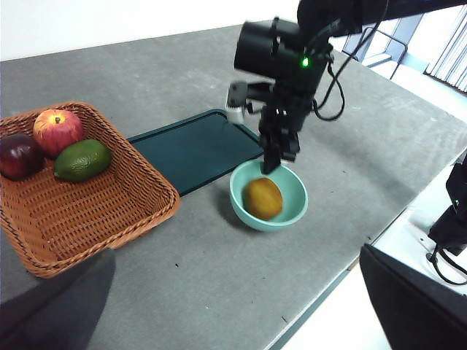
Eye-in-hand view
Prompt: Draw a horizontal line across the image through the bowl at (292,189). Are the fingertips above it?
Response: no

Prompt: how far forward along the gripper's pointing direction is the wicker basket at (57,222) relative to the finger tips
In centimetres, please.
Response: around 29.8 centimetres

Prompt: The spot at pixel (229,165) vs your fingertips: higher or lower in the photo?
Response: higher

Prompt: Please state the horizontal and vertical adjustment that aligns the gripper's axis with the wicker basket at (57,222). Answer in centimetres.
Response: left: 24.9 centimetres, down: 14.8 centimetres

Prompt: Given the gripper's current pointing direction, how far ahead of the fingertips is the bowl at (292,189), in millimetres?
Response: around 387 millimetres

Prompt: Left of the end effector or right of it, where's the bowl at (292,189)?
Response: right

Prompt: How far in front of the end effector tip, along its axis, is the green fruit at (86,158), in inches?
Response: around 14.1 inches

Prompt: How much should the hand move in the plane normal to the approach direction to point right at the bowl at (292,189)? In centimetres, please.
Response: right: 8.6 centimetres, down: 13.6 centimetres

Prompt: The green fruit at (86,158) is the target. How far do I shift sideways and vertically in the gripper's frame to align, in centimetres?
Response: left: 22.4 centimetres, down: 7.6 centimetres

